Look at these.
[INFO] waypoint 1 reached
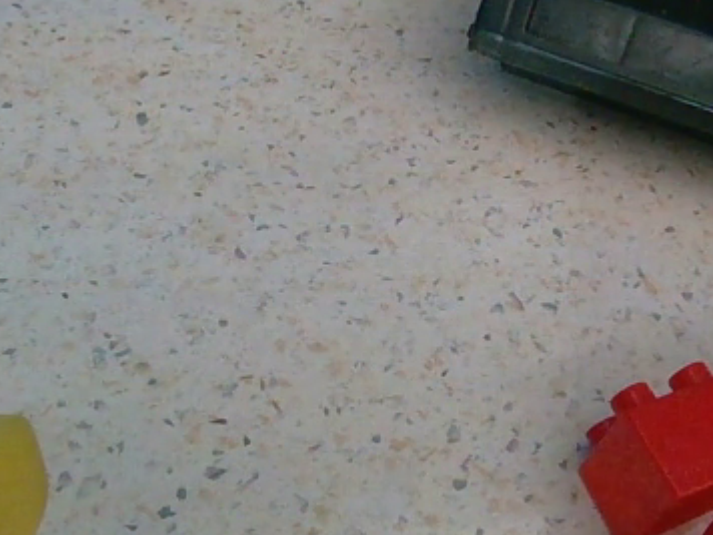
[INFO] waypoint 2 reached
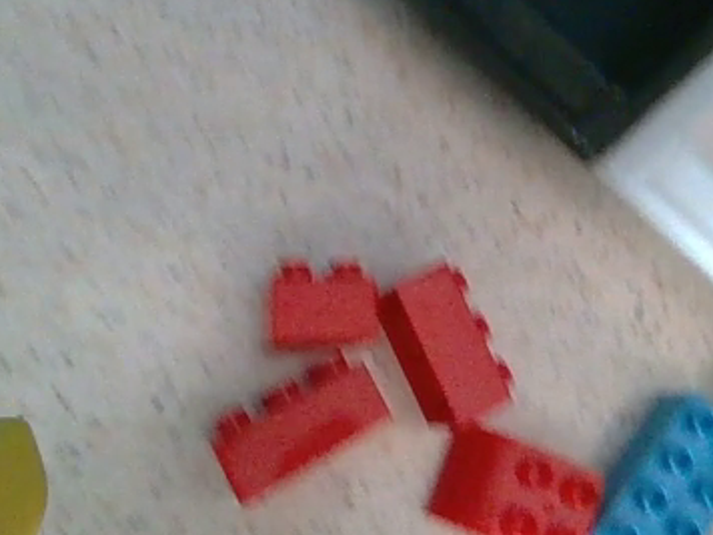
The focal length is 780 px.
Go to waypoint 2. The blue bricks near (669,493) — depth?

It's 25.7 cm away.

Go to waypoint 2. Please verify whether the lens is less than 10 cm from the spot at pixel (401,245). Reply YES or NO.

NO

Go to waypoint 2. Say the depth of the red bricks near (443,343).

Depth: 23.8 cm.

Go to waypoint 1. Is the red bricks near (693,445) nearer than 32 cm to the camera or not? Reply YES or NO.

YES

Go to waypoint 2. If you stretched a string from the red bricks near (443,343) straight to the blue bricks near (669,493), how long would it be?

Straight line: 9.4 cm.

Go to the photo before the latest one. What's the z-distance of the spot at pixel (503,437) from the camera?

Roughly 18.4 cm from the viewpoint.

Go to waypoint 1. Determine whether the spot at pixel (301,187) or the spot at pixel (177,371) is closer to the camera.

Closer: the spot at pixel (177,371)

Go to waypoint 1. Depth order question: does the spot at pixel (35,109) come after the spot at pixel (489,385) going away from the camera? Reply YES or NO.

YES

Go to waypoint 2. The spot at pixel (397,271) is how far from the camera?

Somewhere near 27.1 cm.

